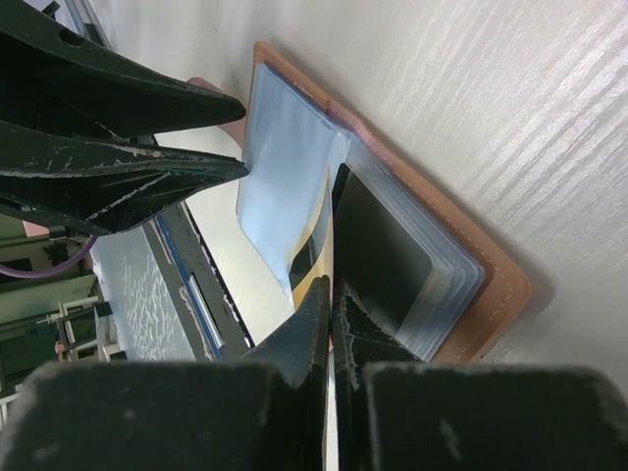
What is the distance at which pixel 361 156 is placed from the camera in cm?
14.6

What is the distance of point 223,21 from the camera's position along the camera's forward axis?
0.767ft

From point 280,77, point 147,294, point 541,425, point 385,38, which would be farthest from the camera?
point 147,294

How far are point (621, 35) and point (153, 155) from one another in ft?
0.56

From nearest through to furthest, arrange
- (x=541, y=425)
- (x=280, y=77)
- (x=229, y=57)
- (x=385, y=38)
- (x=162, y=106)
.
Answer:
(x=541, y=425)
(x=385, y=38)
(x=280, y=77)
(x=162, y=106)
(x=229, y=57)

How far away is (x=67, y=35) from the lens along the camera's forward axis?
18.6cm

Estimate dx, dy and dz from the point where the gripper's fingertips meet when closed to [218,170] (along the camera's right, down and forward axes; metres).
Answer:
(-0.052, -0.049, 0.058)

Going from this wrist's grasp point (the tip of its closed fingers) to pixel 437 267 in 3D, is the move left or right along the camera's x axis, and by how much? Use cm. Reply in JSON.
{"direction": "right", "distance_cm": 2.9}

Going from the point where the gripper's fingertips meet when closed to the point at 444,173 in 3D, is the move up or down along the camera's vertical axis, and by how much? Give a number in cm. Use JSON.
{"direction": "up", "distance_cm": 3.6}

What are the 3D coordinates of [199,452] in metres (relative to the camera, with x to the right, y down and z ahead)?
(-0.008, 0.015, 0.030)

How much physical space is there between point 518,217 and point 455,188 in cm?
2.2

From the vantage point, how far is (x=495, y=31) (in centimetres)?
10.7

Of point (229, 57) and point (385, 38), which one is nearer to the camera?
point (385, 38)

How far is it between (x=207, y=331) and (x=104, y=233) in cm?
14.8

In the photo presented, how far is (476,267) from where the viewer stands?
0.365ft

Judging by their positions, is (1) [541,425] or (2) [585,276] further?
(2) [585,276]

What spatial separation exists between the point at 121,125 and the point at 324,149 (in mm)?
123

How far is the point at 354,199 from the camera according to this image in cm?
14.8

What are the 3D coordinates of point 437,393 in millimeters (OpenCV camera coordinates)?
(9, 12, 32)

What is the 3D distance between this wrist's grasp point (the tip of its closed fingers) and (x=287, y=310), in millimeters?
87

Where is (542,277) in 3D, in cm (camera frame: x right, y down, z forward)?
(6.0, 1.1, 10.8)

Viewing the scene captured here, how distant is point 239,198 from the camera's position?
241 millimetres

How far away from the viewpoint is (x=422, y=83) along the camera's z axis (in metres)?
0.13

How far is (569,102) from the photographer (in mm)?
95

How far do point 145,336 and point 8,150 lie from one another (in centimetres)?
45.2

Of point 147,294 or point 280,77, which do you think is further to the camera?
point 147,294
